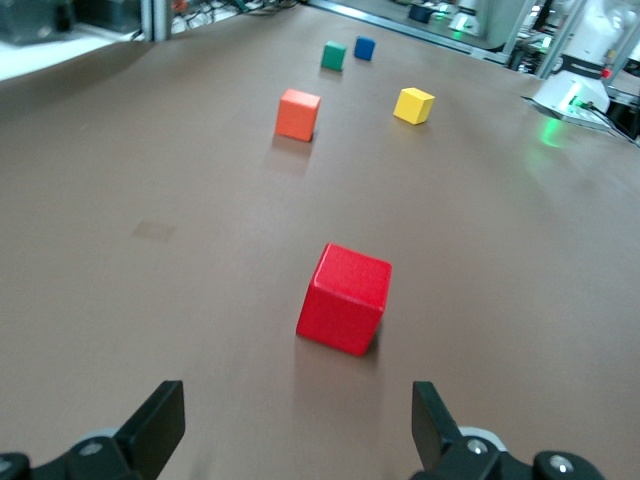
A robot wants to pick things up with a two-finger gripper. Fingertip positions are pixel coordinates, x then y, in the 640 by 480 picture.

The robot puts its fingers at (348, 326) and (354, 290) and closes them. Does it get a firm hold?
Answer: No

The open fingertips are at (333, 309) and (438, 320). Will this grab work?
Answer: No

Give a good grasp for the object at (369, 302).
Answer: [[294, 286], [390, 320]]

